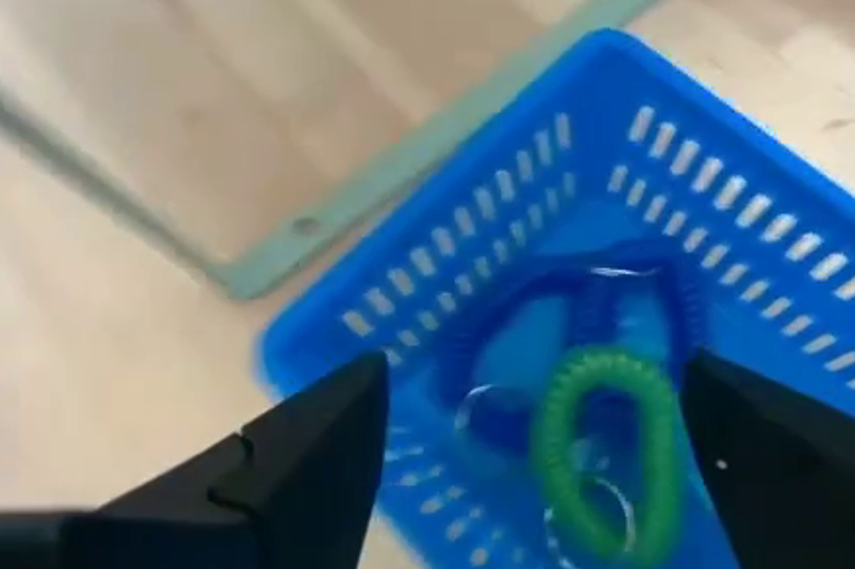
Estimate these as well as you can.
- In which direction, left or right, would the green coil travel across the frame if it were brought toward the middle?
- left
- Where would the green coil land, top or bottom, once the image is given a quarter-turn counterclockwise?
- top
